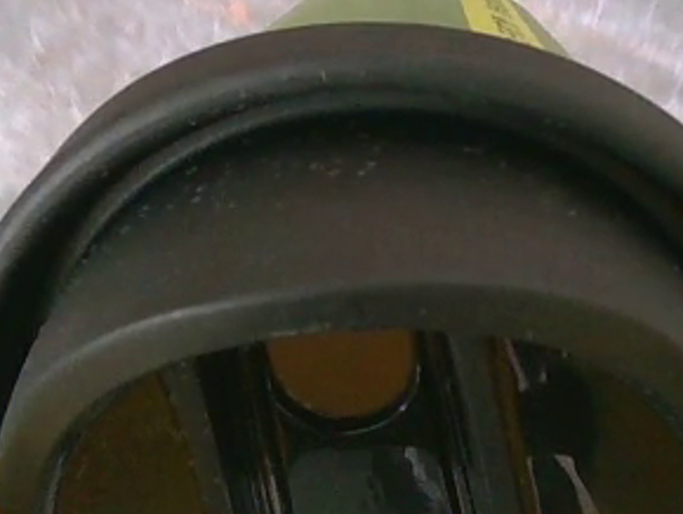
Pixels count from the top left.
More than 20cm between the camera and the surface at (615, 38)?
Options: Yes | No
Yes
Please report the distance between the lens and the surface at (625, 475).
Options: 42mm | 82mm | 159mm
82mm
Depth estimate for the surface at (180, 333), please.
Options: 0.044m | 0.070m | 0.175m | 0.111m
0.070m
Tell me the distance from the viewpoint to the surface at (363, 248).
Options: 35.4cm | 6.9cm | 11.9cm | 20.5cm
6.9cm
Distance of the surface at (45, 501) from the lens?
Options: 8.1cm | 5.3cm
8.1cm
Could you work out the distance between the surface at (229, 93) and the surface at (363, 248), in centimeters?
2.1cm
